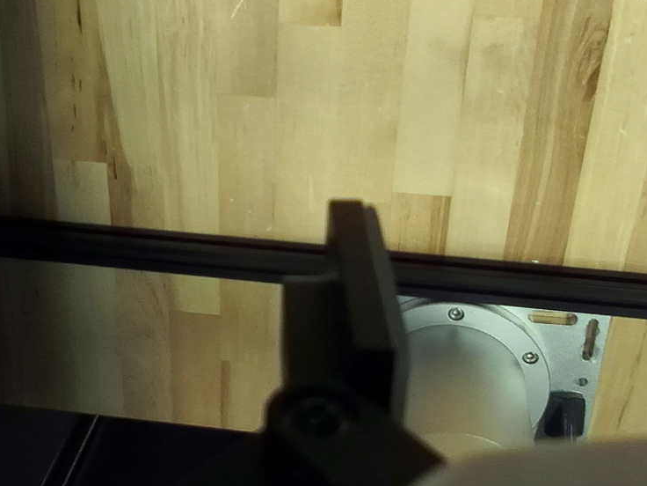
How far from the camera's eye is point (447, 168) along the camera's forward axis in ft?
1.815

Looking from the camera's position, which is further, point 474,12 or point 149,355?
point 149,355

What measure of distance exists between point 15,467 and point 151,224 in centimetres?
44.2

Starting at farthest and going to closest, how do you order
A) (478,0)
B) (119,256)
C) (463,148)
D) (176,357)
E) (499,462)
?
1. (176,357)
2. (119,256)
3. (463,148)
4. (478,0)
5. (499,462)

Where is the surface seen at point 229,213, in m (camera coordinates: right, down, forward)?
(-0.059, -0.019, 0.582)

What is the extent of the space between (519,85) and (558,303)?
134mm

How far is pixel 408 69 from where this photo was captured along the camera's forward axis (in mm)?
527

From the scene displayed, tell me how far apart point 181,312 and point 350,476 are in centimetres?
53.5

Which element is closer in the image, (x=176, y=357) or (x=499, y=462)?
(x=499, y=462)

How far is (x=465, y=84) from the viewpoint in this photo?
52.8 centimetres

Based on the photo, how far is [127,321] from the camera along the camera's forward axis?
0.629 meters

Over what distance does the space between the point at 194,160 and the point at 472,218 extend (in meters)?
0.171

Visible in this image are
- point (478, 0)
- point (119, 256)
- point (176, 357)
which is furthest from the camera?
point (176, 357)

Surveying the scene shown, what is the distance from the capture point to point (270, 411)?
4.05 inches

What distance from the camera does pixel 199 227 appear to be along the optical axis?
23.15 inches

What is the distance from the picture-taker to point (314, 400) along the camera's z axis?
10.5 cm

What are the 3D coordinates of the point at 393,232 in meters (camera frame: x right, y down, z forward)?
(0.042, -0.006, 0.576)

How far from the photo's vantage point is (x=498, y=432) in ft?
1.598

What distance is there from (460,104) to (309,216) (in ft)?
0.374

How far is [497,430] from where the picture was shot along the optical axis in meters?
0.489

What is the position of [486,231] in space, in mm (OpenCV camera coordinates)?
(97, -7, 570)

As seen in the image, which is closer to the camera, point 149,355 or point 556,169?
point 556,169

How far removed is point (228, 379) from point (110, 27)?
0.252m
